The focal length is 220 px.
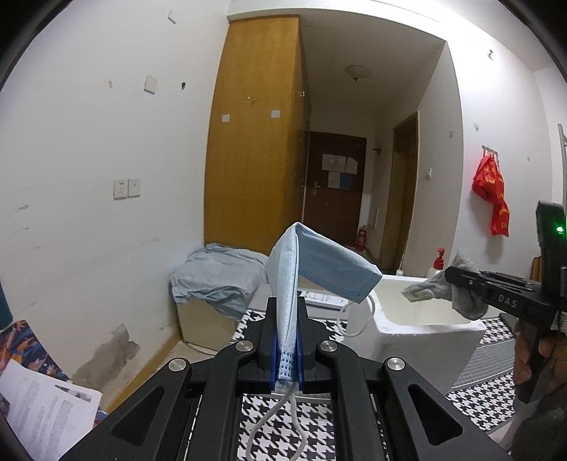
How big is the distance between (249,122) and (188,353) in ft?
5.266

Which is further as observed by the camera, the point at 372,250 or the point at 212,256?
the point at 372,250

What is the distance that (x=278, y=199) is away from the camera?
4.755ft

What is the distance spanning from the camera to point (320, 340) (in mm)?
83

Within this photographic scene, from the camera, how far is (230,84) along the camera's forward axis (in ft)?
4.123

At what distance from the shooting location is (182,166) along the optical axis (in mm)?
1169

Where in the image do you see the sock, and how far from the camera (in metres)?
[468,303], 0.172 metres

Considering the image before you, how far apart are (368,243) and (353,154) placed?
1.635 m

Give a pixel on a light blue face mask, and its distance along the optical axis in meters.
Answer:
[319,266], 0.151 meters

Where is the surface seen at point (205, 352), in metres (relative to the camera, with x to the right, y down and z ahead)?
(-0.524, 0.693, 1.243)

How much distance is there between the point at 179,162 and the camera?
44.47 inches

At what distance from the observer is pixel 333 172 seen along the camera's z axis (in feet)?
12.220

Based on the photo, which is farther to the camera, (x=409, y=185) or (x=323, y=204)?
(x=323, y=204)

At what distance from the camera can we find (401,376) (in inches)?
2.25

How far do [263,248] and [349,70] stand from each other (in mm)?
2319

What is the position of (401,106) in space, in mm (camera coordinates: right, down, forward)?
(1514, -1825, 2110)

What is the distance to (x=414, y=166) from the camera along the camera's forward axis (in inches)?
77.70

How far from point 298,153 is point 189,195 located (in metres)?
1.334
